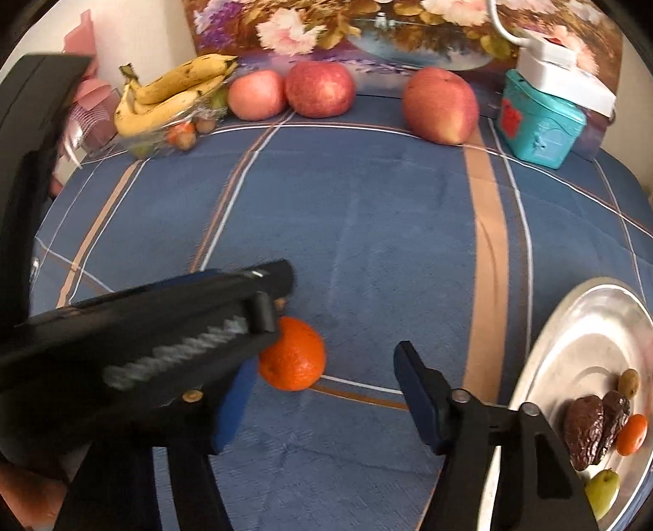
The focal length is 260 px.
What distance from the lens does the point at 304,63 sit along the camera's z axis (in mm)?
216

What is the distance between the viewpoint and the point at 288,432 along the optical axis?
12.2 cm

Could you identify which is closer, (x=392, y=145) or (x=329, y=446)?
(x=329, y=446)

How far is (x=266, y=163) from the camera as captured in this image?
217 millimetres

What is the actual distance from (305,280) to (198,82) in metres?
0.279

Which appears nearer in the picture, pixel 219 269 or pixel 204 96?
pixel 219 269

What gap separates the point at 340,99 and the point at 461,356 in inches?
9.77

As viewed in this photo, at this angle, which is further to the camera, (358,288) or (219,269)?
(219,269)

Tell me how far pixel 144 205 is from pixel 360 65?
0.965ft

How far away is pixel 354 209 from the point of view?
0.586ft

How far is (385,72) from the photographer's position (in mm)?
236

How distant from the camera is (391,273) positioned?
0.154 m

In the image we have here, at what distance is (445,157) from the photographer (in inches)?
7.65

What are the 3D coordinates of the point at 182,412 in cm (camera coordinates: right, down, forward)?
(-4.5, 4.5, 6.2)

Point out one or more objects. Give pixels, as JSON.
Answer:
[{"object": "silver plate", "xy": [587, 322]}]

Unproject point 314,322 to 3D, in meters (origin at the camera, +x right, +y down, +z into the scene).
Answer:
(-0.007, 0.034, 0.149)

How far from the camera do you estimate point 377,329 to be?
0.466ft

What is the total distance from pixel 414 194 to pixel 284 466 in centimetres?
19.8
